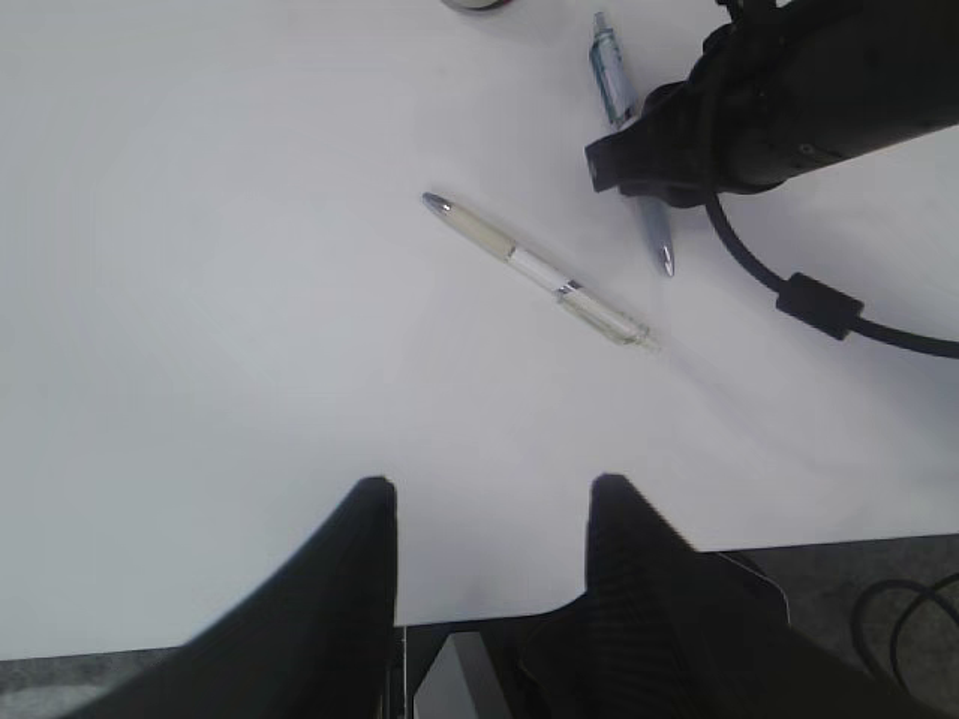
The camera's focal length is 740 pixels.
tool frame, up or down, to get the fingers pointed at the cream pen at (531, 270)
Move the gripper down.
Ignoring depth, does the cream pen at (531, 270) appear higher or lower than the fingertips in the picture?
In the picture, the cream pen at (531, 270) appears higher than the fingertips.
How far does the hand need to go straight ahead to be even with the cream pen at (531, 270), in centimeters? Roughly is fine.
Still 27 cm.
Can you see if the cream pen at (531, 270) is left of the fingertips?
No.
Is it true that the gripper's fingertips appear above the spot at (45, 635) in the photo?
Yes.
